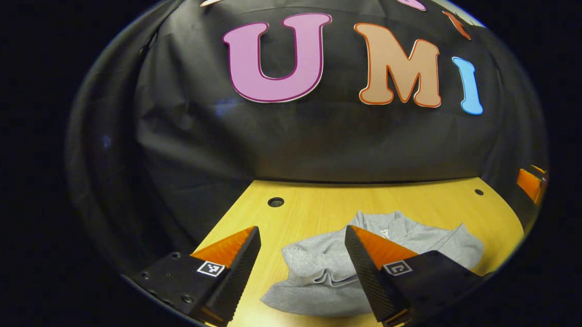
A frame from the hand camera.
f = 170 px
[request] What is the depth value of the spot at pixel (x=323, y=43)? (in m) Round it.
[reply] Looks like 0.27 m.
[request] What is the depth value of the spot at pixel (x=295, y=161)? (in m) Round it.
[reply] Looks like 0.49 m.
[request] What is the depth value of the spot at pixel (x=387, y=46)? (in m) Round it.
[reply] Looks like 0.24 m.
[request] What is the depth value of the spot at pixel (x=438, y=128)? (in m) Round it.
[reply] Looks like 0.34 m.
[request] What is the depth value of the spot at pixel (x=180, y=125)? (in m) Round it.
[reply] Looks like 0.41 m.
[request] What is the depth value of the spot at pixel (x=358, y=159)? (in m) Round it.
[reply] Looks like 0.46 m.
